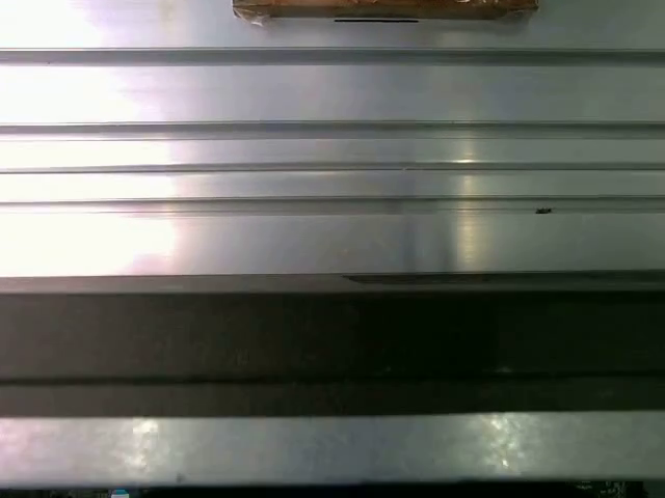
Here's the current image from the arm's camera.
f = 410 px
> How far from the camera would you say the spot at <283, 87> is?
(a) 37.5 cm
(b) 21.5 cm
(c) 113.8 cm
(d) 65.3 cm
b
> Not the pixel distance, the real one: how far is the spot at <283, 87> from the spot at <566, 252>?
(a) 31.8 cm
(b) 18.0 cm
b
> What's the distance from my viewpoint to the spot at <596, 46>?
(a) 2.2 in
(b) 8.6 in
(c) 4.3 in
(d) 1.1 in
b
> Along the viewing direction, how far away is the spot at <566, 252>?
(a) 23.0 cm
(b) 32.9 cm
a
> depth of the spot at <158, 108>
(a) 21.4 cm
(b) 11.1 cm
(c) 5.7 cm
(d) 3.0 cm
a
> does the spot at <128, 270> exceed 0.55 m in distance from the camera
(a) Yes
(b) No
b
